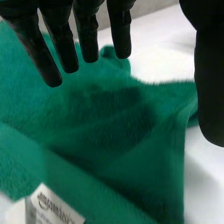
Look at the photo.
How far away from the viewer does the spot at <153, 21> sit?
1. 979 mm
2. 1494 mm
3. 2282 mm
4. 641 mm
4.
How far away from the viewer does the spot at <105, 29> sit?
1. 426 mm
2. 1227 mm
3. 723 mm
3.
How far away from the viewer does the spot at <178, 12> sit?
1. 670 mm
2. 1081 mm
1.
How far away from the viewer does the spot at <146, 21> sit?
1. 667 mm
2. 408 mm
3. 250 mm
1.
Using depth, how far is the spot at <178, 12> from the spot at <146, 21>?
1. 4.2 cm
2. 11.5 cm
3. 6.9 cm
2.
